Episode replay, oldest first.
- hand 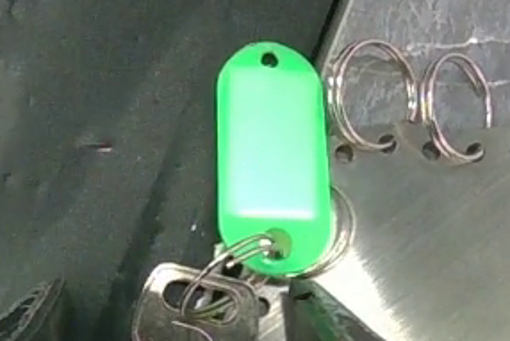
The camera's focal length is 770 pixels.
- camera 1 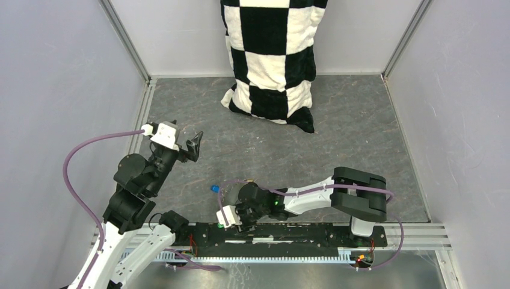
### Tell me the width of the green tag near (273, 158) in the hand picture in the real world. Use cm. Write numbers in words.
two centimetres

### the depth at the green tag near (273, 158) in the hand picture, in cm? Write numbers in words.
fifteen centimetres

